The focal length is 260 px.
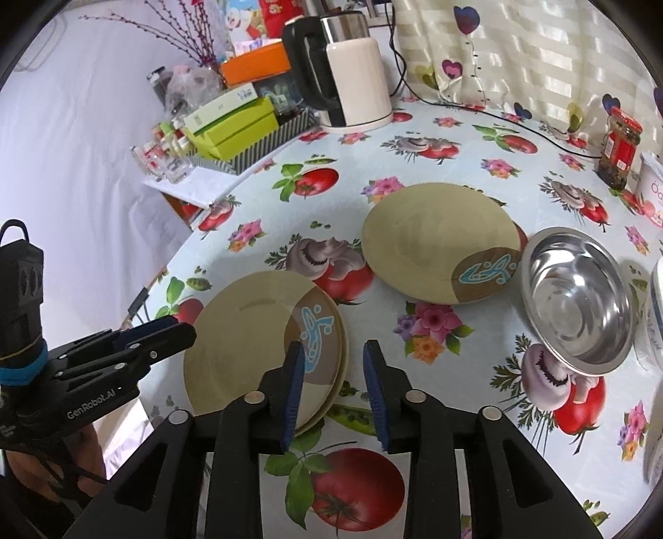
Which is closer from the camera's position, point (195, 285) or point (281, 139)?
point (195, 285)

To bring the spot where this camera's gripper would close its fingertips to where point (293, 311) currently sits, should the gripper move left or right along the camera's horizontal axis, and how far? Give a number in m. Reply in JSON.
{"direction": "left", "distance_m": 0.031}

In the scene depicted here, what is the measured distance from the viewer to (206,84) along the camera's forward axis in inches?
20.16

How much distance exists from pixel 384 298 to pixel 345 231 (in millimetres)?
91

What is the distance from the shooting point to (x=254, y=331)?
211mm

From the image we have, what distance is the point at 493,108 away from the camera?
0.363 meters

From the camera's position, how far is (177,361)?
0.229 m

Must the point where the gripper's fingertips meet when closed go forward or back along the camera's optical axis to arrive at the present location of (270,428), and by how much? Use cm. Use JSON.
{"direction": "back", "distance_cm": 6.3}

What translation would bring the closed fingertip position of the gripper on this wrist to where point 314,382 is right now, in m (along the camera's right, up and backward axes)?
(-0.012, -0.033, -0.037)

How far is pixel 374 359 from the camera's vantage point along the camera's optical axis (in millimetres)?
101

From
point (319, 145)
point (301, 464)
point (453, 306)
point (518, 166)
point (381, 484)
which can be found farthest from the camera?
point (319, 145)

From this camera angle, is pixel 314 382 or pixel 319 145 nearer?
pixel 314 382

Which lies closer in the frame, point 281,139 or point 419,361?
point 419,361

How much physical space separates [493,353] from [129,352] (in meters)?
0.240

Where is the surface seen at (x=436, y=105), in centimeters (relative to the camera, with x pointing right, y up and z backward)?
(23.0, 38.4, -42.0)

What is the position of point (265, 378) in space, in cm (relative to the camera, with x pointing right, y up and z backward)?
(-2.5, -3.7, -9.0)

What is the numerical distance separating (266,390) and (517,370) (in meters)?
0.173

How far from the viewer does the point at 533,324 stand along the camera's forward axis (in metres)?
0.123

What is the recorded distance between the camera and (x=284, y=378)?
8.9 centimetres

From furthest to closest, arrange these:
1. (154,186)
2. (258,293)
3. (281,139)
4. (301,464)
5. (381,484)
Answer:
1. (154,186)
2. (281,139)
3. (258,293)
4. (301,464)
5. (381,484)

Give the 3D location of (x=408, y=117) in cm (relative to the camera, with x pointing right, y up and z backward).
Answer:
(15.1, 32.1, -40.5)

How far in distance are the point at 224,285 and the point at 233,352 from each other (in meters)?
0.092

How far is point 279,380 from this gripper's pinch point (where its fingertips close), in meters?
0.046

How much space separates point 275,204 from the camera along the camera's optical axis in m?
0.328

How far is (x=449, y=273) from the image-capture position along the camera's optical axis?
19.2cm

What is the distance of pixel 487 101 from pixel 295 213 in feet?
1.557

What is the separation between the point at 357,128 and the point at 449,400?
428mm
